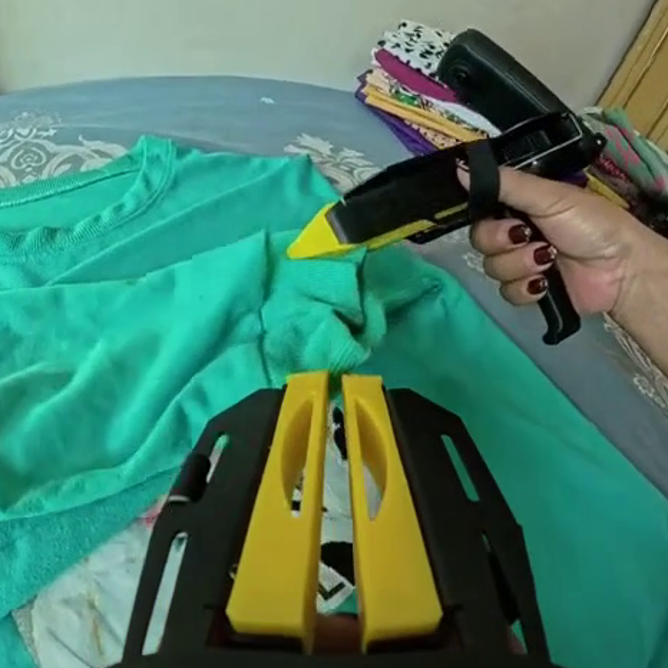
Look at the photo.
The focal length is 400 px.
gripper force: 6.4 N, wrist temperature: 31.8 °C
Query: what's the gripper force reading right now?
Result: the gripper force is reading 6.4 N.
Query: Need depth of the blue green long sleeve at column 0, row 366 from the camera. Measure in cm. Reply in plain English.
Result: 19.6 centimetres or so.
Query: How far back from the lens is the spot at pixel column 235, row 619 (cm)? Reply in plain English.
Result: Roughly 5.5 centimetres.
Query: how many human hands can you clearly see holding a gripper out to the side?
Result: there's one hand, coming in from the right.
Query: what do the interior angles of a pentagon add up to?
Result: the interior angles of a pentagon add up to 540 degrees.
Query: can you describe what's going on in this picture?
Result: someone seems to be handling a green top with a pair of yellow and black grippers, one of them held in a hand on the right. the top is spread out with part of it bunched up near the middle. behind it there's a stack of folded, colorful fabric by a pale wall.
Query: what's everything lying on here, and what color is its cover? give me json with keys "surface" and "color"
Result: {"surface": "bed", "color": "grayish blue"}
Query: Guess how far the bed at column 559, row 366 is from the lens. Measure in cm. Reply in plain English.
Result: Maybe 37.9 centimetres.
